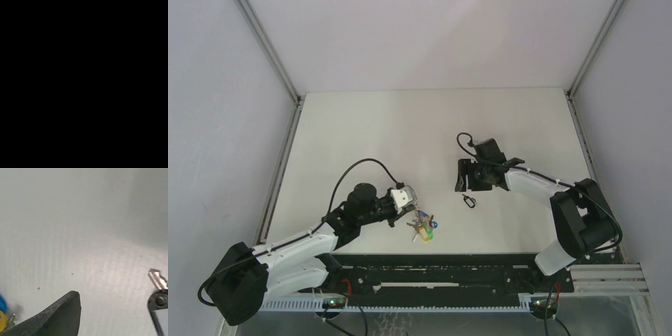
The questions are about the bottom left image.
measured depth of the spot at (x=54, y=236): 21 cm
distance from camera to the spot at (x=116, y=285): 19 cm
the spot at (x=125, y=193) depth from viewpoint: 17 cm
distance the spot at (x=154, y=333) to the spot at (x=100, y=204): 9 cm
the spot at (x=118, y=235) distance from viewpoint: 18 cm
